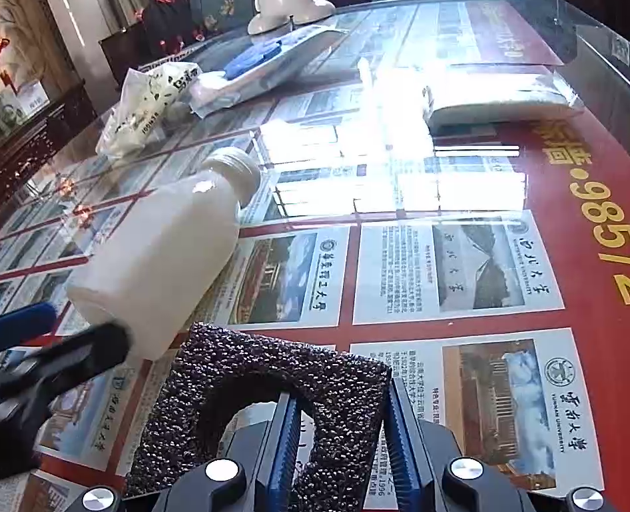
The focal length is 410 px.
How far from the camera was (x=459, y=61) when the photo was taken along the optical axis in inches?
16.49

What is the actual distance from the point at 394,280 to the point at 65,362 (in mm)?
150

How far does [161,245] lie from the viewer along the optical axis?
0.189m

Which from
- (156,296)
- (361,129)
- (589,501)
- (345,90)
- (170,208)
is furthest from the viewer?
(345,90)

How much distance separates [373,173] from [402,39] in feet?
1.264

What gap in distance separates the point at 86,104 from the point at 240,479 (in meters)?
2.184

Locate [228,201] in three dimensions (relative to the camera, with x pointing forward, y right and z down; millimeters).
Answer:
(231, -50, -32)

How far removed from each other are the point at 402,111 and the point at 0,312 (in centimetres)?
41.0

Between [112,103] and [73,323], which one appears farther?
[112,103]

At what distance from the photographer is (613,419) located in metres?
0.114

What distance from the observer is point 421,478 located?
0.231 feet

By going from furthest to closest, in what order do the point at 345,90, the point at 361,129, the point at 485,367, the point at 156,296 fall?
the point at 345,90
the point at 361,129
the point at 156,296
the point at 485,367

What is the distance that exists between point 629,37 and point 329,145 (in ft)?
4.506

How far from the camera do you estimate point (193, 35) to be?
1.815 m

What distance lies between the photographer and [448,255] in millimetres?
200

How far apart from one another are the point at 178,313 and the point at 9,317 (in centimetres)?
9.7

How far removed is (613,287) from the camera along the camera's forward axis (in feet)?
0.509

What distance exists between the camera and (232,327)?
8.01 inches

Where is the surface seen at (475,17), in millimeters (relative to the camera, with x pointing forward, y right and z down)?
(588, 271, -423)

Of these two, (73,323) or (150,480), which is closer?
(150,480)

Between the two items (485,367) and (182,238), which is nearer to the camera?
(485,367)

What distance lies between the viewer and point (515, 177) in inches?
9.17

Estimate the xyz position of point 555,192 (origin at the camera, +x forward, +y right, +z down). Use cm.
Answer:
(21.3, 14.3, -4.1)
